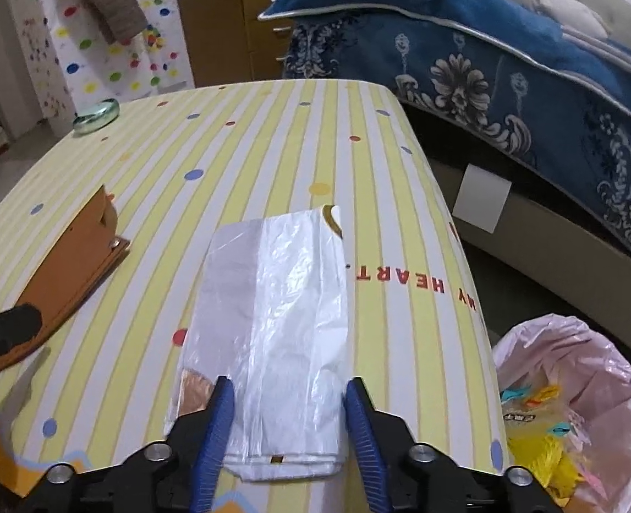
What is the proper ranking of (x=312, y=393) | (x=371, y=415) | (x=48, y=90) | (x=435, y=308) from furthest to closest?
(x=48, y=90), (x=435, y=308), (x=312, y=393), (x=371, y=415)

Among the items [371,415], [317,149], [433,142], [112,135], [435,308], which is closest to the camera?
[371,415]

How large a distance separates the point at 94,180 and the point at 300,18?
419mm

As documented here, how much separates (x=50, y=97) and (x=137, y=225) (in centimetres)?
179.9

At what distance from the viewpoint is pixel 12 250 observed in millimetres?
197

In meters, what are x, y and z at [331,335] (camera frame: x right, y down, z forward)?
(0.007, 0.032, 0.136)

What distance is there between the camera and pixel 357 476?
0.102 m

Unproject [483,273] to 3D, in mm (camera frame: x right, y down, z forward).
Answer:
(394, 28, 729)

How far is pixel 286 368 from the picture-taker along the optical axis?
12.6 centimetres

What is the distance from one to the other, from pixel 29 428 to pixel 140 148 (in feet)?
0.879

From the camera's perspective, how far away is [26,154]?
155.7 cm

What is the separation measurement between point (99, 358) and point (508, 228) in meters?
0.602

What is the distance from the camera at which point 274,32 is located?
123.2 centimetres

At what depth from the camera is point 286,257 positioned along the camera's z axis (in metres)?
0.159

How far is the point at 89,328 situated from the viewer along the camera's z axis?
0.146 metres

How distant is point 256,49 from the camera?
1.231 m

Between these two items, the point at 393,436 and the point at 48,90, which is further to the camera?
the point at 48,90

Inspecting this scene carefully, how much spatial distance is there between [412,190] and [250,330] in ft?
0.511

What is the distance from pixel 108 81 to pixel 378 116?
4.631ft

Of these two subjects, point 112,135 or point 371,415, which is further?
point 112,135

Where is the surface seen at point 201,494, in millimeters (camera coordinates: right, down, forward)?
(-25, 53, 59)

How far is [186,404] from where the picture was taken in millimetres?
119

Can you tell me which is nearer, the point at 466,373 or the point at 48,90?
the point at 466,373
